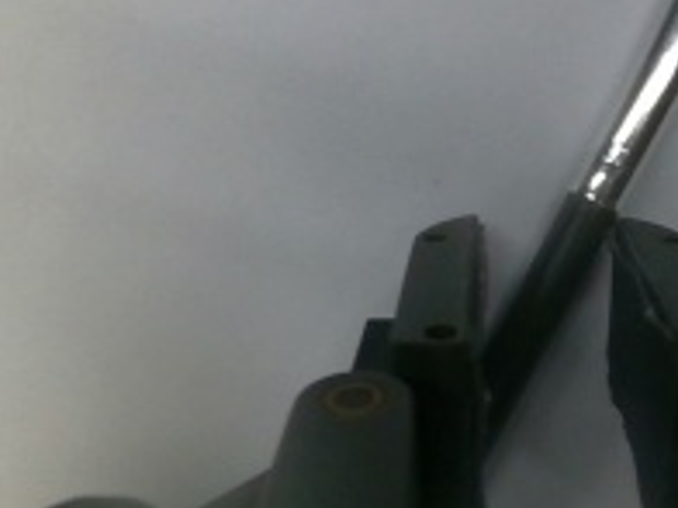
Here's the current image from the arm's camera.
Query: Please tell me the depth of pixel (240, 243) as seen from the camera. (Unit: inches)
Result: 4.5 inches.
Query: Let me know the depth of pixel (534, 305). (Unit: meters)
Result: 0.103 meters.
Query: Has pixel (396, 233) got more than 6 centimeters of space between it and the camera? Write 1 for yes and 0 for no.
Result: 1
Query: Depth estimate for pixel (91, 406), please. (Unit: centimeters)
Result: 12.3 centimeters.
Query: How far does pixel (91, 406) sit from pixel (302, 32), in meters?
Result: 0.065 meters.
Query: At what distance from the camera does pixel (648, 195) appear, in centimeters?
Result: 10.1 centimeters.
